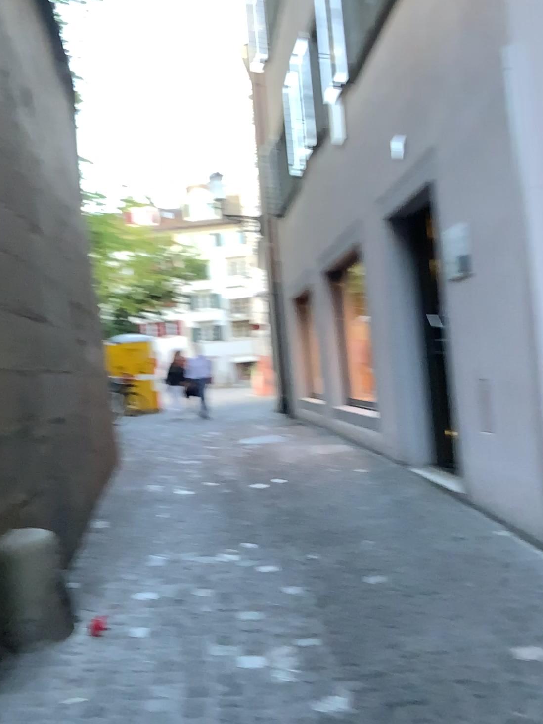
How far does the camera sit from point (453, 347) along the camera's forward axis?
4.21 meters

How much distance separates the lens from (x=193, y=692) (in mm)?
2769

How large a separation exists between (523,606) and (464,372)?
123 cm

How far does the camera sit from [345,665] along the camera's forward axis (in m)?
2.90

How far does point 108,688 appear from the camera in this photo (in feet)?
9.21

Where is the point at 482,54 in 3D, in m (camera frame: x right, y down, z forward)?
(1.08, -1.57, 4.07)

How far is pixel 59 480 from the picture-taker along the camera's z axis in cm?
399

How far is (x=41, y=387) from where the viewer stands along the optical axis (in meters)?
3.80

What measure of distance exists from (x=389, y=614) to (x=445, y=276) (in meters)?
1.78

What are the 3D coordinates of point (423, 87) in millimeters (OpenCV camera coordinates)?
(851, -1540, 4459)

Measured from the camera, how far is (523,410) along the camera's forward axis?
4141mm

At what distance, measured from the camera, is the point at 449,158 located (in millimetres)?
4226

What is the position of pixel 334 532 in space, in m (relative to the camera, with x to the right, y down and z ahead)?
(0.37, 1.01, 4.72)

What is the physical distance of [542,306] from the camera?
4.05 metres
